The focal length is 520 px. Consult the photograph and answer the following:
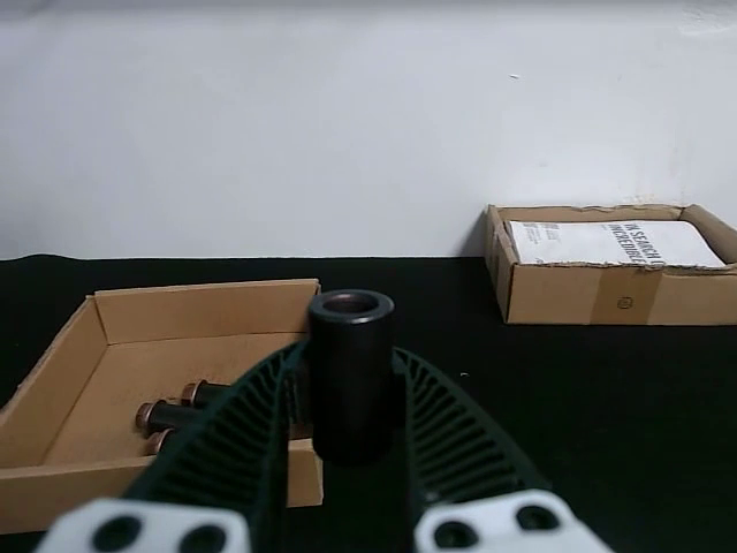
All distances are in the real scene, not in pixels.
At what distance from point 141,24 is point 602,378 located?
1.338ft

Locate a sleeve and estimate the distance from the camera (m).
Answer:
[351,334], 0.113 m

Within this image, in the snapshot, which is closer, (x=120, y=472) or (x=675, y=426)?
(x=120, y=472)

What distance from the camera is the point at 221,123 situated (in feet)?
1.39

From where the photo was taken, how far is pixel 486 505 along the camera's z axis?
78mm

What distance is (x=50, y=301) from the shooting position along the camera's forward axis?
43.0 centimetres

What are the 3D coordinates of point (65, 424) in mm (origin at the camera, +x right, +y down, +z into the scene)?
(-177, 92, 309)

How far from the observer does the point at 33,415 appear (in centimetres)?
27.9

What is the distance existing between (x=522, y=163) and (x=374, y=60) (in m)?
0.15

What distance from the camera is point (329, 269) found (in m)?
0.47

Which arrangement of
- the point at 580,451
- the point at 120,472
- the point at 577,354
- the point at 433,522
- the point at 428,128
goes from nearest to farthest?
the point at 433,522 → the point at 120,472 → the point at 580,451 → the point at 577,354 → the point at 428,128

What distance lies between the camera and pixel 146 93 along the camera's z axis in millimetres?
411

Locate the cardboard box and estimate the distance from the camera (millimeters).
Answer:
(202,309), 367 millimeters

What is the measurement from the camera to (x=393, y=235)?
0.47 m

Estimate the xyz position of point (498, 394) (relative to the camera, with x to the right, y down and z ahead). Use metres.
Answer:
(0.084, 0.079, 0.327)

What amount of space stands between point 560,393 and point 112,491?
253mm

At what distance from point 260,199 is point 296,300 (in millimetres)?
129

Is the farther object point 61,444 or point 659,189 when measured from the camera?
point 659,189

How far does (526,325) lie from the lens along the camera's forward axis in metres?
0.39
